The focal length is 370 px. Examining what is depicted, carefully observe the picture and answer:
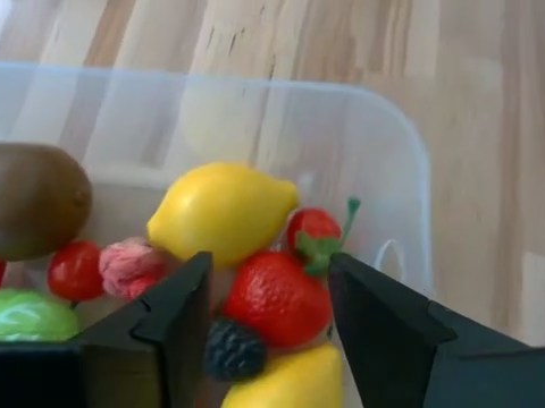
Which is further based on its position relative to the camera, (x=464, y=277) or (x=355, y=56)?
(x=355, y=56)

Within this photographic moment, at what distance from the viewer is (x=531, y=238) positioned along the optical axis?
172 millimetres

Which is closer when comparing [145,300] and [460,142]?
[145,300]

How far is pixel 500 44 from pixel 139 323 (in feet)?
0.730

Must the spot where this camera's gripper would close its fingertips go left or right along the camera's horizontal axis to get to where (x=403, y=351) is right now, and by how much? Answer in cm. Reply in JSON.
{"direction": "right", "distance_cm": 2.2}

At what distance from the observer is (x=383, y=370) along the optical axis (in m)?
0.076

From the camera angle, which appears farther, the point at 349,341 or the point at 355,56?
the point at 355,56

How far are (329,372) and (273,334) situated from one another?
0.025 m

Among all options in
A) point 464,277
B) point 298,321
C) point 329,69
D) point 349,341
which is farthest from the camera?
point 329,69

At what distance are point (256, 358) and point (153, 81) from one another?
14.3 cm

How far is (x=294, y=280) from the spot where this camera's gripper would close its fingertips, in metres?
0.033

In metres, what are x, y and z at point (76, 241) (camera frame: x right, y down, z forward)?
(-0.085, 0.016, 0.152)

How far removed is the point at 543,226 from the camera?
0.174 metres

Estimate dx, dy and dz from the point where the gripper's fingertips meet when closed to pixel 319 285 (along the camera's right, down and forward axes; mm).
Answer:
(17, 12, 36)

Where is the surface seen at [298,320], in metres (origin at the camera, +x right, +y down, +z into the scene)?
(0.009, 0.043, 0.137)

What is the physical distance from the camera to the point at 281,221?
151mm

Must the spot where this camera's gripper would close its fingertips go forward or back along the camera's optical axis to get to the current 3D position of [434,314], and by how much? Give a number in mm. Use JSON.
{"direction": "back", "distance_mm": 39}

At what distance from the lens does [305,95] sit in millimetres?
187

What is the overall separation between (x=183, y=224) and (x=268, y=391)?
6.7 centimetres

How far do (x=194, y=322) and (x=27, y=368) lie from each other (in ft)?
0.157

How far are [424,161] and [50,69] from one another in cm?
19.7

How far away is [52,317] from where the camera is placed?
0.134 m

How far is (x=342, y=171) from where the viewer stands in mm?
178

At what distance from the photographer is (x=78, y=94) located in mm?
184

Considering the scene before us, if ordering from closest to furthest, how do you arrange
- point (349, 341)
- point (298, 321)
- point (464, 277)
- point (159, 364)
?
point (159, 364), point (349, 341), point (298, 321), point (464, 277)

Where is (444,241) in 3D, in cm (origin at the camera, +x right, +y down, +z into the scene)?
(7.7, 1.7, 17.1)

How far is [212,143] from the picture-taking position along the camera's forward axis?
0.179 metres
